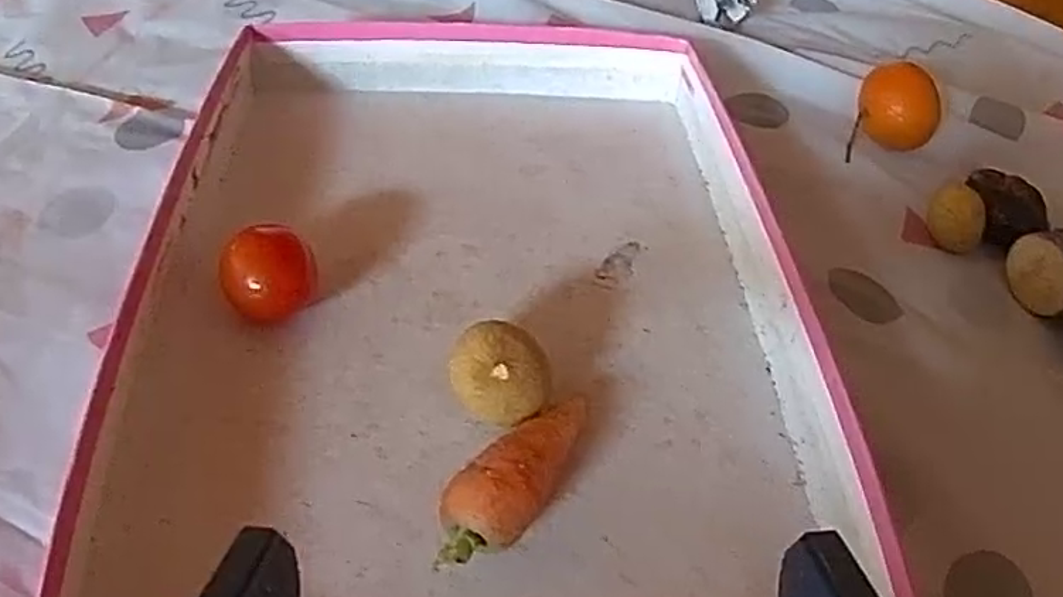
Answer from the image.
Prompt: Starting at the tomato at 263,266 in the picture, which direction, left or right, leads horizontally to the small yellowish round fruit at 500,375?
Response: right

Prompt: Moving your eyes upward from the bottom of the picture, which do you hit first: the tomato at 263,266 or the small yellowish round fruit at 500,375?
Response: the small yellowish round fruit

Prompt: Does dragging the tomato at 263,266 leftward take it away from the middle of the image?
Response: yes

